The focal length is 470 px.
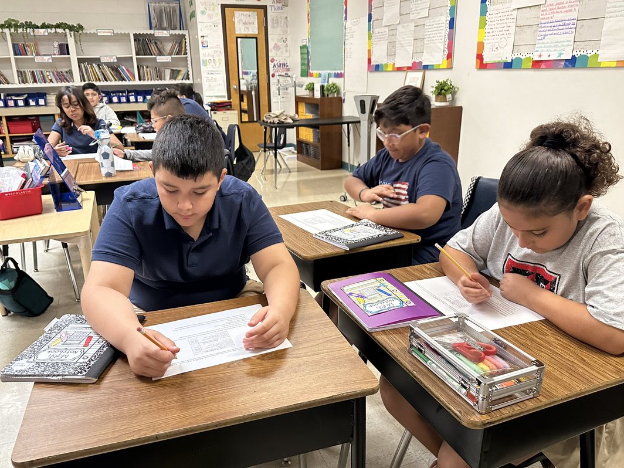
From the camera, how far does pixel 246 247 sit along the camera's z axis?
1.37m

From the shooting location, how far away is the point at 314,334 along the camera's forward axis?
1.10 metres

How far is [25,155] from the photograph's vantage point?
11.0 feet

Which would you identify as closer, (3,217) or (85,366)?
(85,366)

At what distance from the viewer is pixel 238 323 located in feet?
3.72

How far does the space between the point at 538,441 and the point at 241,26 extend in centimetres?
790

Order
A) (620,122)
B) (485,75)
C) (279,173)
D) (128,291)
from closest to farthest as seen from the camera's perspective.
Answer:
(128,291)
(620,122)
(485,75)
(279,173)

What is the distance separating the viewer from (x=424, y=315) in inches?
44.6

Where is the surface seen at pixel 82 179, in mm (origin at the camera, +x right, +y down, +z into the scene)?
(-1424, -340, 2896)

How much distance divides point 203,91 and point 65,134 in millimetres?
4081

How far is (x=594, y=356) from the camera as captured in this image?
99 cm

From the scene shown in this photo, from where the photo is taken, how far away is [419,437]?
1.32 metres

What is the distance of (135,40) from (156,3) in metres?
0.73

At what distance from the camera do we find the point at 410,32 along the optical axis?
480cm

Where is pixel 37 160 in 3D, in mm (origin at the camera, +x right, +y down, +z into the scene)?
(-1295, -345, 2204)

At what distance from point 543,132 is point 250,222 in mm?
802

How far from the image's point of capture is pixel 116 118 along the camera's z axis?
480 cm

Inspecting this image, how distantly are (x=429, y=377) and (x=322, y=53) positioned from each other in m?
6.64

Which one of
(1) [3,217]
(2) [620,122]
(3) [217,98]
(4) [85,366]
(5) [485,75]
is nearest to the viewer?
(4) [85,366]

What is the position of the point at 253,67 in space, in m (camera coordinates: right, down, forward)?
(-0.99, -2.82, 7.95)

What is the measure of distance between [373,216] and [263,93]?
668cm

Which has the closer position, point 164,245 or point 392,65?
point 164,245

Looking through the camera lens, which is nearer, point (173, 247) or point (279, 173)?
point (173, 247)
